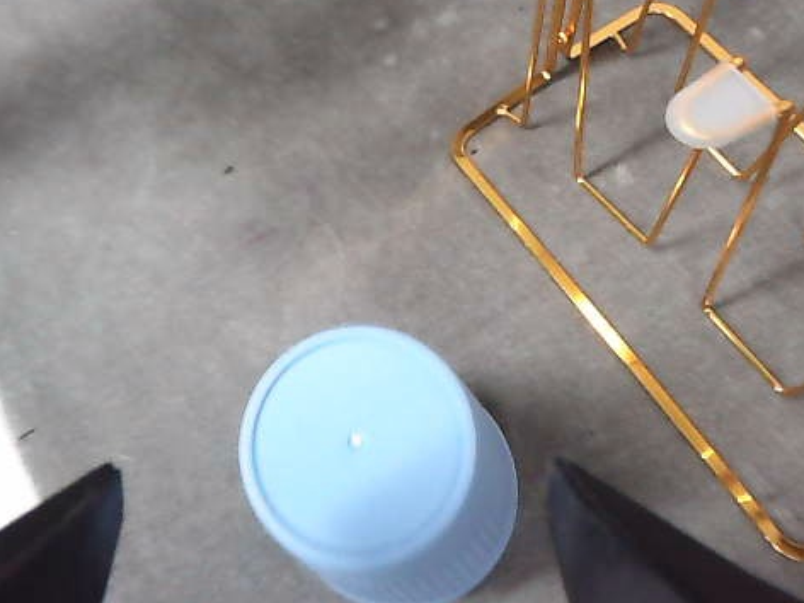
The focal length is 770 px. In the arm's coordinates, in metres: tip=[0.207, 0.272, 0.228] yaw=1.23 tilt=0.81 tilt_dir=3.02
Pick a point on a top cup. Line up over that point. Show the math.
Top cup: pixel (377, 459)
Spot straight below the gripper: (389, 532)
Offset right in the picture ≈ -0.002 m
Offset up in the picture ≈ 0.016 m
Picture right, in the arm's axes = (cos(yaw), sin(yaw)) = (cos(1.23), sin(1.23)) = (0.334, 0.942)
Picture up, in the arm's axes = (-sin(yaw), cos(yaw)) = (-0.942, 0.334)
Move = offset right × picture right + offset up × picture up = -0.002 × (0.334, 0.942) + 0.016 × (-0.942, 0.334) = (-0.016, 0.003) m
New position = tip + move = (0.207, 0.272) + (-0.016, 0.003) = (0.191, 0.275) m
Length of the move = √((-0.016)² + 0.003²) = 0.016 m
Lined up before the move (within 0.02 m)? 0.016 < 0.02, so yes
